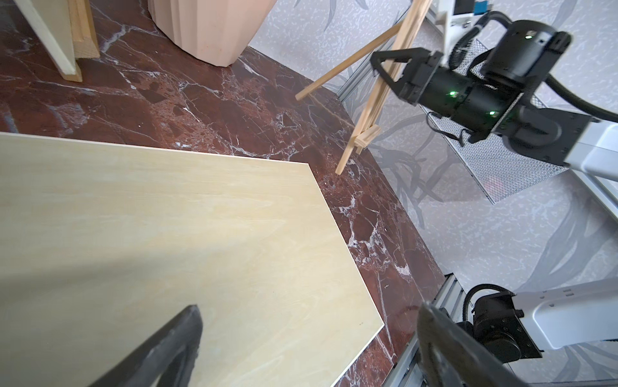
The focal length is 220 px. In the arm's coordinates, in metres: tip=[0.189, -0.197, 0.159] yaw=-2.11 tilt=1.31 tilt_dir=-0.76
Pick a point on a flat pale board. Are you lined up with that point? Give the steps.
Flat pale board: pixel (168, 218)
Where the gripper would land if lowered straight down: (194, 360)
Gap right in the picture ≈ -0.063 m
Gap up in the picture ≈ 0.105 m
Picture right, in the arm's axes = (cos(yaw), sin(yaw)) = (cos(-2.11), sin(-2.11)) = (-0.513, -0.858)
Picture up, in the arm's axes = (-sin(yaw), cos(yaw)) = (0.858, -0.513)
Move = gap right × picture right + gap up × picture up = -0.063 × (-0.513, -0.858) + 0.105 × (0.858, -0.513) = (0.122, 0.000) m
Target = tip + move = (0.189, -0.197) + (0.122, 0.000) = (0.311, -0.197) m
Length of the move = √(0.122² + 0.000²) = 0.122 m
Lined up (within 0.02 m)? 0.122 ≥ 0.02, so no
